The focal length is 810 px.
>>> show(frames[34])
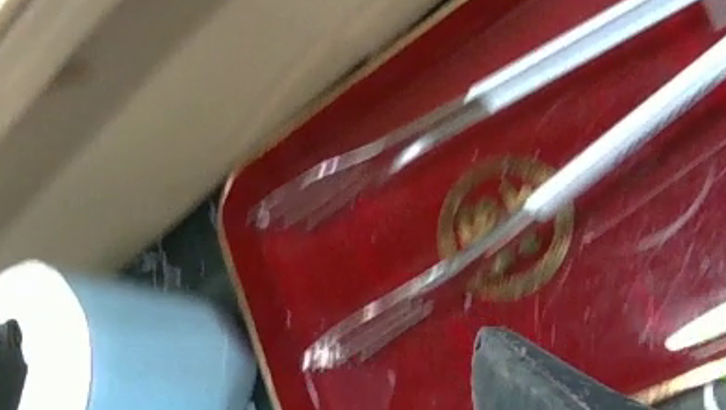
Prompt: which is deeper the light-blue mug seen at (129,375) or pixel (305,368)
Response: pixel (305,368)

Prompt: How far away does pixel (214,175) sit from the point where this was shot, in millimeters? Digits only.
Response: 374

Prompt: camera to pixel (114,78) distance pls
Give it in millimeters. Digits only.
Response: 286

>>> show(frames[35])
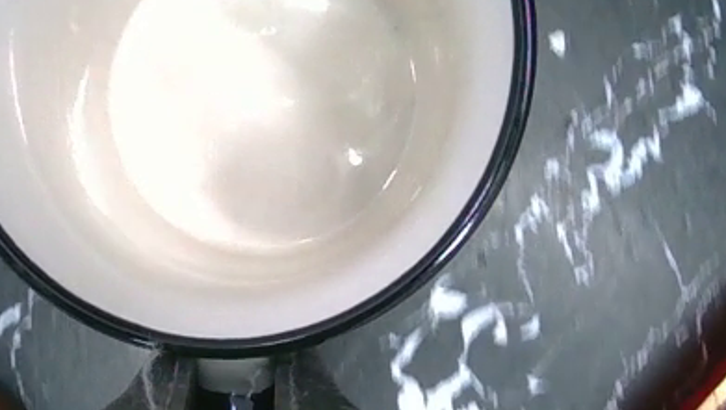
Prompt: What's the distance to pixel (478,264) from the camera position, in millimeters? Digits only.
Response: 221

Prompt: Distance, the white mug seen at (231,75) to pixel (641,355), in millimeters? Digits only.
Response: 149

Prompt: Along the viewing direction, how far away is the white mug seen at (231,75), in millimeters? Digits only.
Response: 132

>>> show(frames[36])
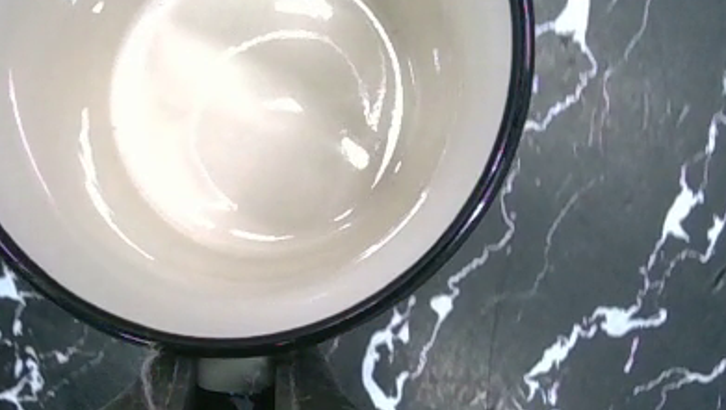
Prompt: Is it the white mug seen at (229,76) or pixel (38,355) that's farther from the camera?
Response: pixel (38,355)

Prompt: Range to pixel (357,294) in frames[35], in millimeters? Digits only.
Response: 118

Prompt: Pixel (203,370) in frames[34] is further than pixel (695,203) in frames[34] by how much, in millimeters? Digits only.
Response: 48

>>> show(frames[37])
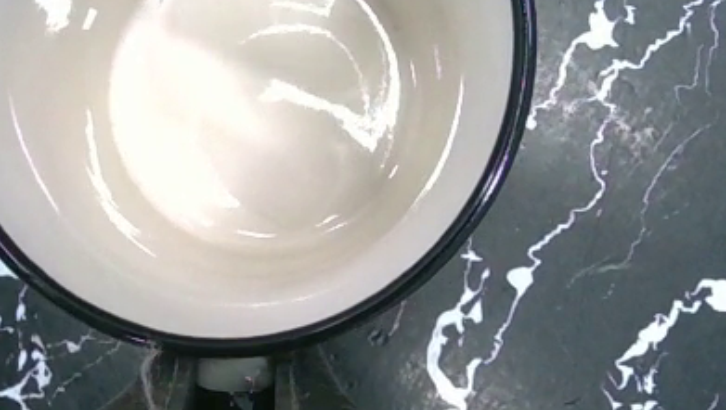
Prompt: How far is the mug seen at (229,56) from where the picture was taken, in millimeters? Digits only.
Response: 132

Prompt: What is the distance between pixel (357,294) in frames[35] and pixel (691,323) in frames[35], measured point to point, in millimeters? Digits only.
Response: 141

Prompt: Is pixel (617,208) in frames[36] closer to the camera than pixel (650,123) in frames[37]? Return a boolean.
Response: False

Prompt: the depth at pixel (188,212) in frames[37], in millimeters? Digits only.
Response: 130

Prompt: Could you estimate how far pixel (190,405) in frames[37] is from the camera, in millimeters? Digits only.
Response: 108

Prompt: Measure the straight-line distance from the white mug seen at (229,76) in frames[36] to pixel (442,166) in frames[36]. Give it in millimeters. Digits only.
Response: 39

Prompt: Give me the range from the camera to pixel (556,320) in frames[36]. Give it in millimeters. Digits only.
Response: 267

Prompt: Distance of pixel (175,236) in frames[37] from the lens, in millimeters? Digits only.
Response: 128

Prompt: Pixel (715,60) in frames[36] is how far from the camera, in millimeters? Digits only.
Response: 256

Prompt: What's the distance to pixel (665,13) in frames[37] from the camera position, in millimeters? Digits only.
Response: 222

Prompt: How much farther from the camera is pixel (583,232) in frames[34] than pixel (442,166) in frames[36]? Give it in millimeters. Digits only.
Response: 183

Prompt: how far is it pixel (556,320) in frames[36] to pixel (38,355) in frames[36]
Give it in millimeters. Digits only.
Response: 175

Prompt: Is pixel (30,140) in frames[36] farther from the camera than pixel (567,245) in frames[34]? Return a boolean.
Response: False

